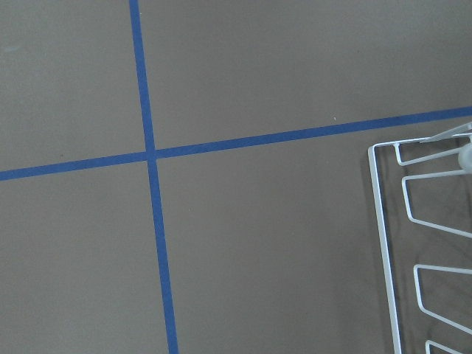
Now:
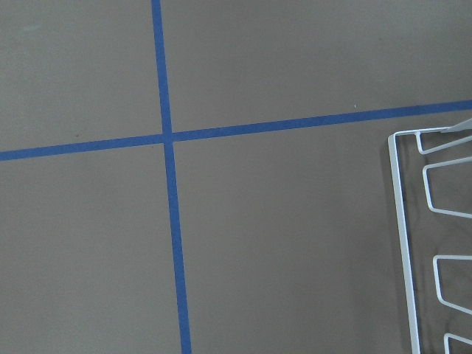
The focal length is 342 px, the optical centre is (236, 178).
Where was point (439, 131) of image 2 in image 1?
[417, 142]
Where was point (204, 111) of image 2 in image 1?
[186, 128]
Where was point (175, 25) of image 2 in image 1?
[155, 42]
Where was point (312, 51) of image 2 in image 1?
[291, 65]
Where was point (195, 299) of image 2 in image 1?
[182, 313]
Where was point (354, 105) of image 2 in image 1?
[334, 118]
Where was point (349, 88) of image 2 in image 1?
[329, 101]
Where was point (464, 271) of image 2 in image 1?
[445, 279]
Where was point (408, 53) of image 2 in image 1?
[387, 64]
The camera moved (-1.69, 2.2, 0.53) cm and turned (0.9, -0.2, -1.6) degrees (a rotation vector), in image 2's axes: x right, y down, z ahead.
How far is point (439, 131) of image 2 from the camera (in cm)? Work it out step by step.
In image 1: (417, 142)
Lens distortion: small
With the camera's turn undone = (417, 142) rotated by (-0.9, 0.2, 1.6) degrees = (419, 152)
Parallax in y = 152 - 131 = 21 px
Pixels from centre = 152 - 178 = -26 px
Depth = (focal length * move down - pixels from centre * move ahead) / parallax = (342 * 2.2 - (-26) * 0.53) / 21 = (752.4 - (-13.78)) / 21 = 766.18 / 21 = 36.5 cm
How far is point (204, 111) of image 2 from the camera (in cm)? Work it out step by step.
In image 1: (186, 128)
Lens distortion: small
With the camera's turn undone = (186, 128) rotated by (-0.9, 0.2, 1.6) degrees = (189, 132)
Parallax in y = 132 - 111 = 21 px
Pixels from centre = 132 - 178 = -46 px
Depth = (focal length * move down - pixels from centre * move ahead) / parallax = (342 * 2.2 - (-46) * 0.53) / 21 = (752.4 - (-24.38)) / 21 = 776.78 / 21 = 37.0 cm
